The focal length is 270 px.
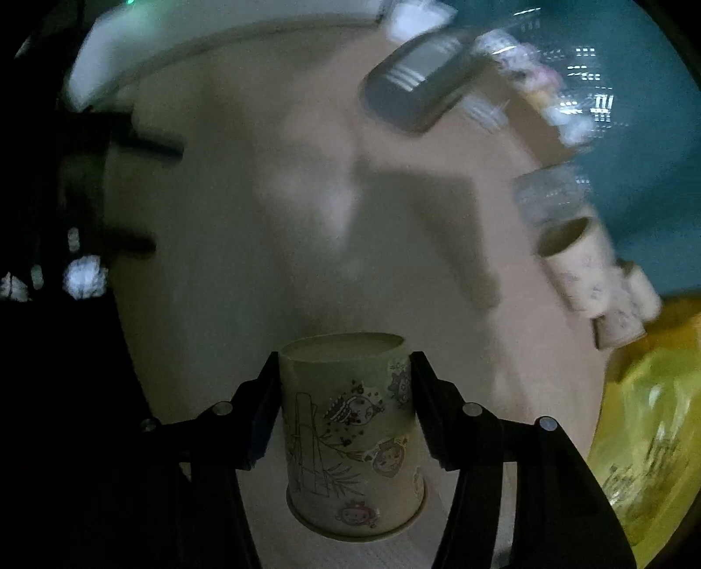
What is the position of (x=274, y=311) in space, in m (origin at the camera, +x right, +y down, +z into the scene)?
(-0.044, 0.015, 0.161)

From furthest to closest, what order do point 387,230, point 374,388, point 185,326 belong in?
point 387,230 > point 185,326 > point 374,388

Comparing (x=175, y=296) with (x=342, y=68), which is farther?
(x=342, y=68)

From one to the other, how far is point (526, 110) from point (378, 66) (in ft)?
0.692

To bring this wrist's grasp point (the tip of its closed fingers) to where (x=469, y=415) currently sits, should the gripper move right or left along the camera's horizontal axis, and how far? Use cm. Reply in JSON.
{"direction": "right", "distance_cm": 3.6}

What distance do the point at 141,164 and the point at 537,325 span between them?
1.236 feet

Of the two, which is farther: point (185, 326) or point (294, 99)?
point (294, 99)

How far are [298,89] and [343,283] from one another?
0.201 meters

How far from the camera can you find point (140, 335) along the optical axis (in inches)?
5.43

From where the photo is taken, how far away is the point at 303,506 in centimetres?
8.1

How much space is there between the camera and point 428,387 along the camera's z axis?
0.294ft

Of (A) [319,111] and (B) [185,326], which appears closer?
(B) [185,326]

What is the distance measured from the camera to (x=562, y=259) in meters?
0.171

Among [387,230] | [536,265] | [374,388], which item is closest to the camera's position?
[374,388]

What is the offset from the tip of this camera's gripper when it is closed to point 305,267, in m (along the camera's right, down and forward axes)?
(-0.028, -0.049, 0.042)

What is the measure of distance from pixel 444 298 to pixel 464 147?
0.167 meters

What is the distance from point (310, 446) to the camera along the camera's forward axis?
0.081 meters

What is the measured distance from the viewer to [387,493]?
0.257 feet

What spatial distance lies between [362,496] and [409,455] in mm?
24

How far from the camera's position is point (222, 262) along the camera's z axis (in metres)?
0.161

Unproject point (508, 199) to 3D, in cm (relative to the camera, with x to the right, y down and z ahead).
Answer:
(16.3, -8.9, 22.7)

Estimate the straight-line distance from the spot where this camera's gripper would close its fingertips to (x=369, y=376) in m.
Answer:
0.049

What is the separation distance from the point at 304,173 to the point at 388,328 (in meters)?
0.127

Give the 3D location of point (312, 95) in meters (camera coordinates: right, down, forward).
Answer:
(-0.033, -0.185, 0.212)

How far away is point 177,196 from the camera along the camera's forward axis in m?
0.164

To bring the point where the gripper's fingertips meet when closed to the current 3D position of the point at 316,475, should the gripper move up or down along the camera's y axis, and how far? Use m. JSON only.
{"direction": "down", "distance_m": 0.031}

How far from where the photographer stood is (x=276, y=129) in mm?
194
